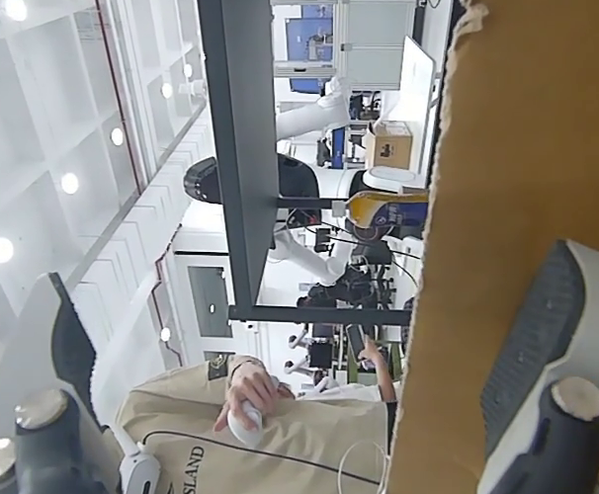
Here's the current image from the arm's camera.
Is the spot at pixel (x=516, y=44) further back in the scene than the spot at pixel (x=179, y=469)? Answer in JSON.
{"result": false}

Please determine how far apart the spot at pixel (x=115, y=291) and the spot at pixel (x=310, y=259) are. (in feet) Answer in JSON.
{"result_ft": 12.7}

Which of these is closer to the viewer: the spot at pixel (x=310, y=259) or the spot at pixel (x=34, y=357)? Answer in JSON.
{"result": "spot at pixel (x=34, y=357)"}

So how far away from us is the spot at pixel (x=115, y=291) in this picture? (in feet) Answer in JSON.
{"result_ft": 16.6}

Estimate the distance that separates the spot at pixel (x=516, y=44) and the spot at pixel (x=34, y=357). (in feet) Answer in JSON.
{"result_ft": 0.4}

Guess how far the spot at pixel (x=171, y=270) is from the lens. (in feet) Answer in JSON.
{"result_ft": 19.1}

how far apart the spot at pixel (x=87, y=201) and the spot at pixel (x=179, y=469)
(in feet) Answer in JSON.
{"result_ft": 16.6}

